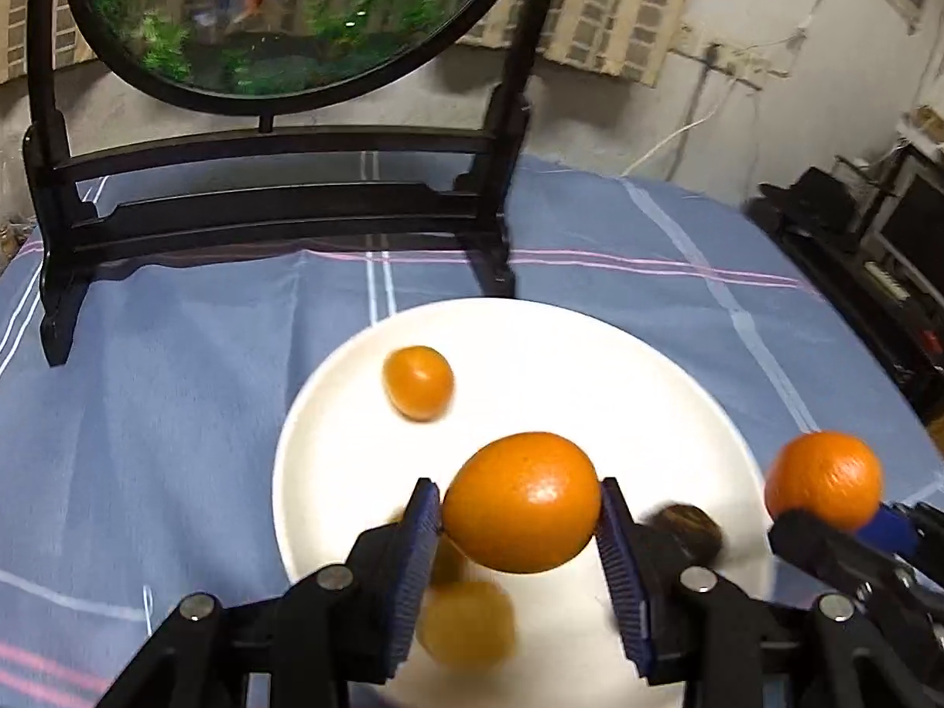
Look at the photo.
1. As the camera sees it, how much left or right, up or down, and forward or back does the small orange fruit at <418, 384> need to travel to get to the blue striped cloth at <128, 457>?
Left by 151 mm / down by 38 mm / back by 55 mm.
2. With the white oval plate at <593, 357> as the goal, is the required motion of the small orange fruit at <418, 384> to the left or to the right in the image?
Right.
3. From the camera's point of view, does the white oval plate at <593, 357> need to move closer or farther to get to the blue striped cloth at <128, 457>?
Closer.
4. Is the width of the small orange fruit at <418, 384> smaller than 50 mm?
Yes.
